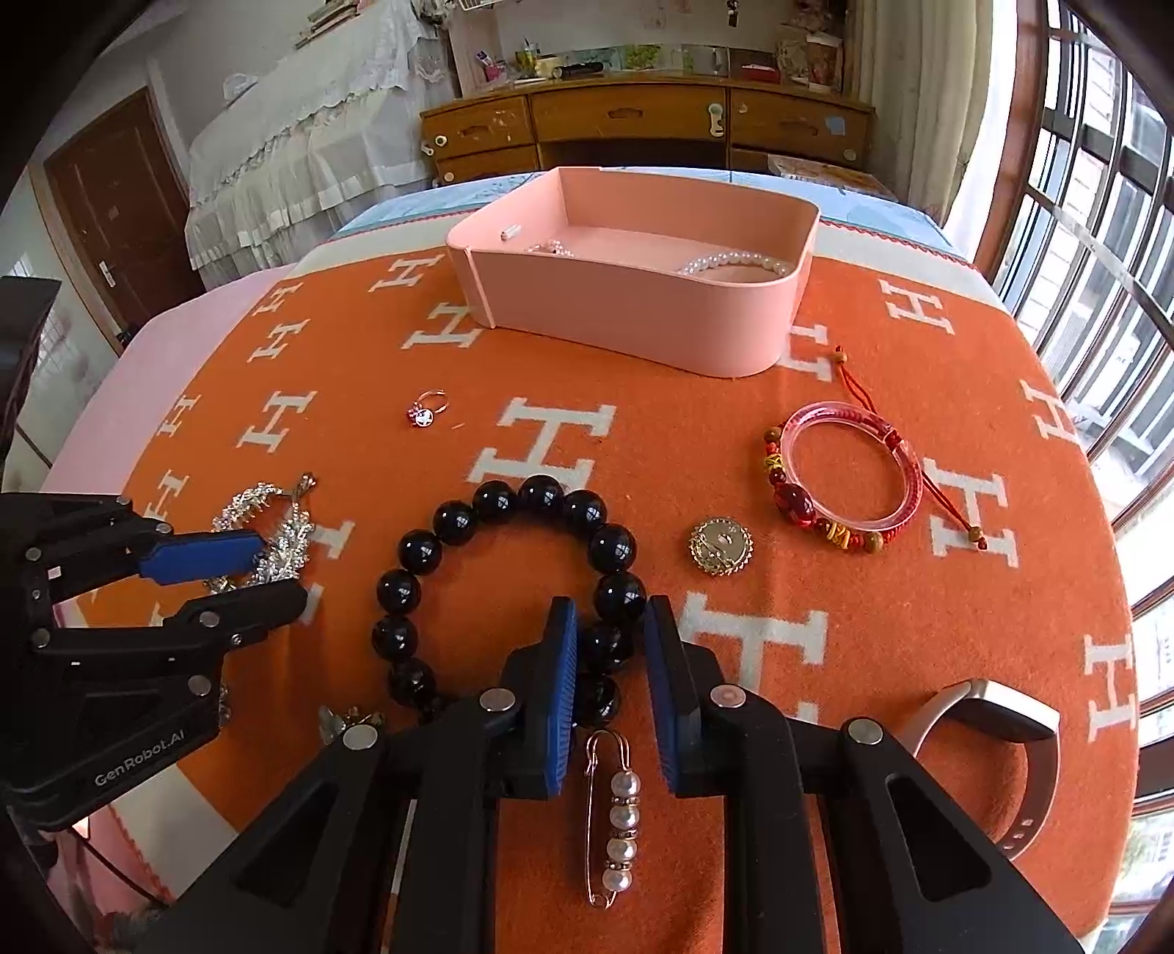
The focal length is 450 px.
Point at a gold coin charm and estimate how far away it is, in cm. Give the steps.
Location: (719, 544)
Opposite edges: (700, 525), (742, 567)
Size in the image = √((742 − 700)² + (567 − 525)²) = 59 px
Physical size ≈ 1.9 cm
Distance from the camera = focal length × physical size / size in the image = 450 × 1.9 / 59 = 14.5 cm
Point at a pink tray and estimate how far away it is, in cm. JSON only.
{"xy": [629, 230], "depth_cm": 26.4}
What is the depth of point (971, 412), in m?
0.159
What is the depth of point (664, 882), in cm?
8.7
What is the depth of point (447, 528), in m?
0.141
